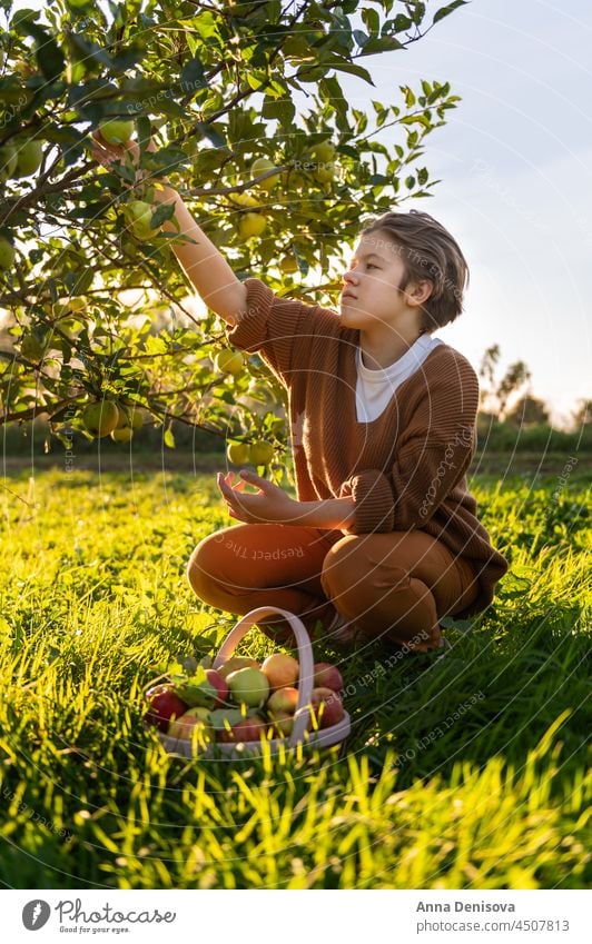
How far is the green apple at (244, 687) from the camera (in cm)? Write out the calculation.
Edges: (227, 686), (269, 686)
Real span ~ 9.4 cm
Apparent span = 269 - 227 = 42 px
Focal length ~ 940 px
Distance from the camera = focal length * real span / apparent span = 940 * 9.4 / 42 = 210.4 cm
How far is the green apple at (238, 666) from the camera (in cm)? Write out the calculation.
Edges: (219, 673), (257, 661)
Real span ~ 9.4 cm
Apparent span = sqrt((257 - 219)**2 + (673 - 661)**2) = 40 px
Distance from the camera = focal length * real span / apparent span = 940 * 9.4 / 40 = 220.9 cm
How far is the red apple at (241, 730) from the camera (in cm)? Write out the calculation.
Edges: (218, 740), (265, 725)
Real span ~ 10.4 cm
Apparent span = sqrt((265 - 218)**2 + (740 - 725)**2) = 49 px
Distance from the camera = focal length * real span / apparent span = 940 * 10.4 / 49 = 199.5 cm
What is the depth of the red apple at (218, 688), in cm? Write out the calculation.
Edges: (210, 668), (221, 705)
Real span ~ 8.6 cm
Apparent span = sqrt((221 - 210)**2 + (705 - 668)**2) = 39 px
Distance from the camera = focal length * real span / apparent span = 940 * 8.6 / 39 = 207.3 cm
